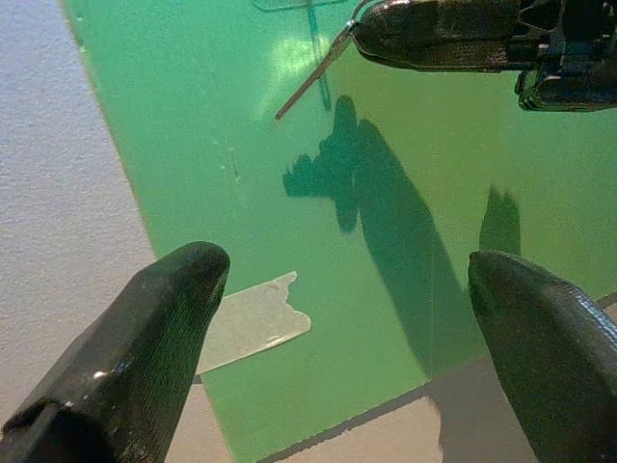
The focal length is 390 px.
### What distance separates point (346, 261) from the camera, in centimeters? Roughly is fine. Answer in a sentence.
I'd estimate 24 centimetres.

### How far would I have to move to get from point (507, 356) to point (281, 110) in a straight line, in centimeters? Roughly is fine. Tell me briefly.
approx 15 centimetres

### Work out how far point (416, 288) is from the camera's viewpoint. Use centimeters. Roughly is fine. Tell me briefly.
Estimated at 27 centimetres.

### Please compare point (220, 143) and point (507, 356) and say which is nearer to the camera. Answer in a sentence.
That would be point (507, 356).

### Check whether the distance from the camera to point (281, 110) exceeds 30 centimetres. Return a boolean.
false

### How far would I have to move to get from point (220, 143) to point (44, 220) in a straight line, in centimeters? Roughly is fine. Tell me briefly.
9 centimetres or so.

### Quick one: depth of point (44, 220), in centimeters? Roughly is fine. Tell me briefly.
About 17 centimetres.

